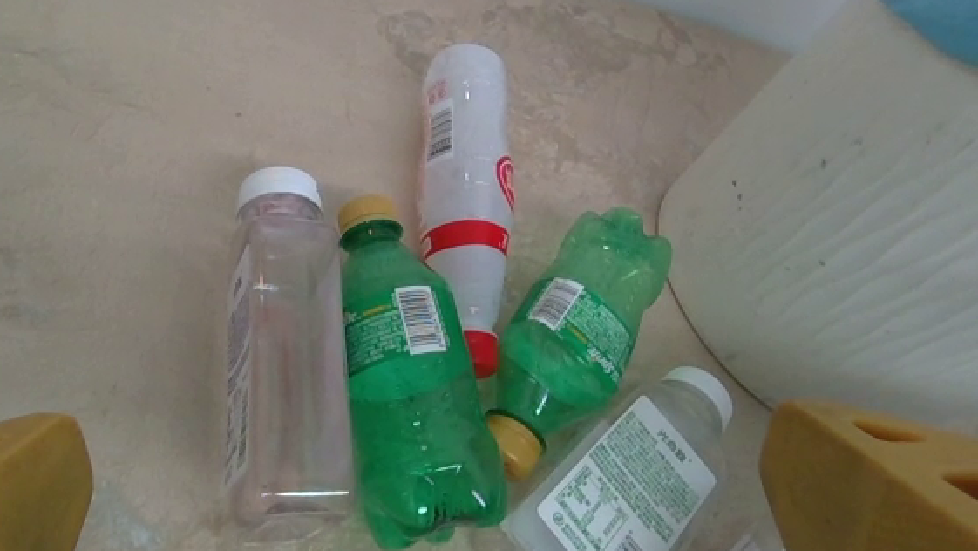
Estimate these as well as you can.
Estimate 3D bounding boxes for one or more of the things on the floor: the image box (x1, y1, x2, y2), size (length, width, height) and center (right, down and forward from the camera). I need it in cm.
white plastic bottle: [223, 167, 354, 541], [15.6, 4.1, 6.4], [-9.3, 2.9, 29.1] cm

